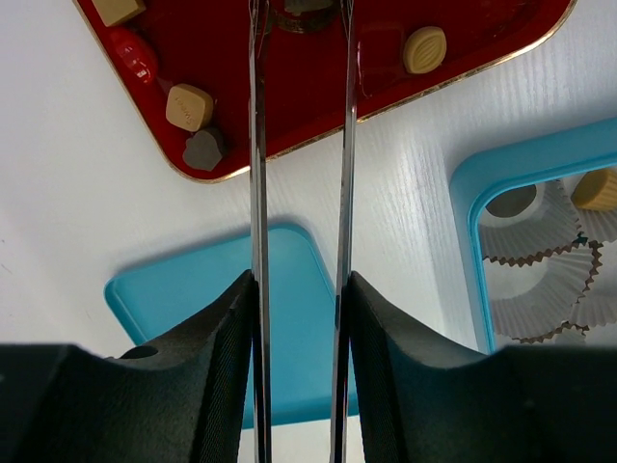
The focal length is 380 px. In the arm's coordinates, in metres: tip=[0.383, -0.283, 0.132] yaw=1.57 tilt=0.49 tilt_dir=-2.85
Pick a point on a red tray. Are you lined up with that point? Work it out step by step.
Red tray: pixel (198, 38)
Spot straight below the gripper: (328, 193)
Error right in the image ≈ -0.079 m
Error up in the image ≈ 0.095 m
Image right, in the arm's axes = (cos(yaw), sin(yaw)) = (cos(1.57), sin(1.57)) = (0.001, 1.000)
Image up, in the arm's axes = (-sin(yaw), cos(yaw)) = (-1.000, 0.001)
Move = error right × image right + error up × image up = -0.079 × (0.001, 1.000) + 0.095 × (-1.000, 0.001) = (-0.095, -0.079) m
Target = tip + move = (0.383, -0.283) + (-0.095, -0.079) = (0.288, -0.362) m
Length of the move = √((-0.095)² + (-0.079)²) = 0.124 m
Lined up (within 0.02 m)? 0.124 ≥ 0.02, so no
